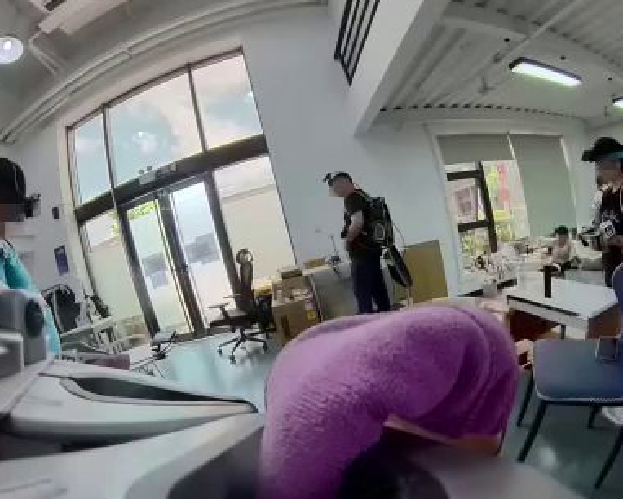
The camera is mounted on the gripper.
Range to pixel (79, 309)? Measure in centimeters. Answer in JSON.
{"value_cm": 275.2}
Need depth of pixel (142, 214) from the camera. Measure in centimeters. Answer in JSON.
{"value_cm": 340.4}
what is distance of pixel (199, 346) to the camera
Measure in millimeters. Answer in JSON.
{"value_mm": 2974}
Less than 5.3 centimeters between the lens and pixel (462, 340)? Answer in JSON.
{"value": false}
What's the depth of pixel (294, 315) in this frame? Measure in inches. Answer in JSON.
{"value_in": 98.3}
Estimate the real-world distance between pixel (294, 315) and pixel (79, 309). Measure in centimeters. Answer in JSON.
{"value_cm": 334.5}
